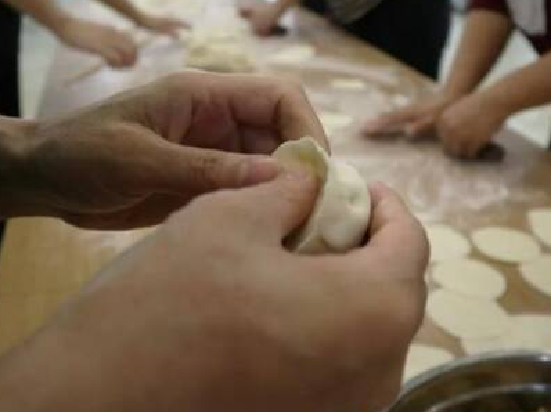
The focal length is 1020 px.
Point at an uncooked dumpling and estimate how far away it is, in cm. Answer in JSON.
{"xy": [331, 201], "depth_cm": 50.0}
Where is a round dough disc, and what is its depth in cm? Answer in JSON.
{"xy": [533, 338], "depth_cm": 69.2}
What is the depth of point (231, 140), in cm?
60.6
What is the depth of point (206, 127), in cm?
59.5
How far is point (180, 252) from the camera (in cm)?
43.9
